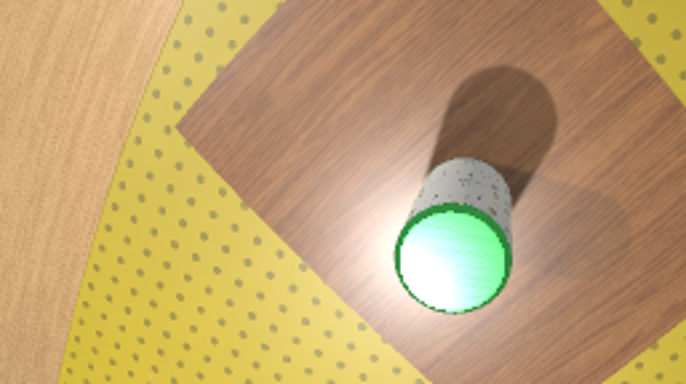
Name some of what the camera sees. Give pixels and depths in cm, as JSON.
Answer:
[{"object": "can", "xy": [457, 238], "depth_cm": 35.5}]

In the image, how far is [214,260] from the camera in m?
0.535

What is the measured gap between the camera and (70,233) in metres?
1.470

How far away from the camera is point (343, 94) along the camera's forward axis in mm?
475

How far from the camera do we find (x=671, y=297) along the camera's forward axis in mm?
455

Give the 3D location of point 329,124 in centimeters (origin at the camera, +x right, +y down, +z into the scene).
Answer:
(-1.0, -4.9, 48.3)

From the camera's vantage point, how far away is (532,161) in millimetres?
455

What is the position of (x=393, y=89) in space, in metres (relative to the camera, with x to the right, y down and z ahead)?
(0.034, -0.072, 0.465)

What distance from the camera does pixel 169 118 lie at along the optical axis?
512 millimetres

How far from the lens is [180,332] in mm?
563

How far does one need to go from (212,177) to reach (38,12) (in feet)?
3.561

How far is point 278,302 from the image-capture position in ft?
1.745
